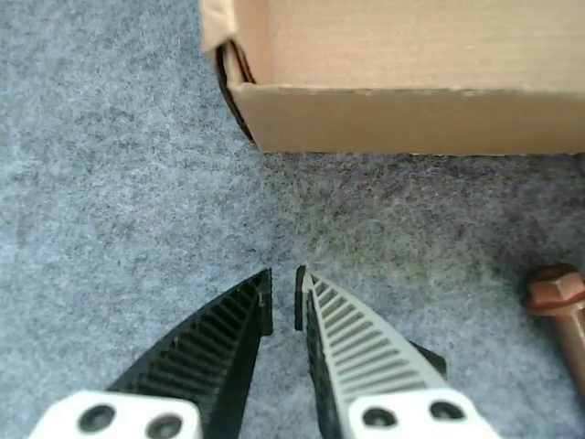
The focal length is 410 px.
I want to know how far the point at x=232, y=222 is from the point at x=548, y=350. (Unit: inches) They're about 4.0 inches apart.
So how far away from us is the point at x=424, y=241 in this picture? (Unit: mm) Its depth is about 125 millimeters.
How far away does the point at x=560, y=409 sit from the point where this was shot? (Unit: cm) I'd estimate 12.5 centimeters.
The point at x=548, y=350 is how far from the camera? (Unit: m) About 0.123 meters.
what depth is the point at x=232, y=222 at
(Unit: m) 0.126 meters.
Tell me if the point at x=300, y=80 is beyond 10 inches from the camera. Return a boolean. false
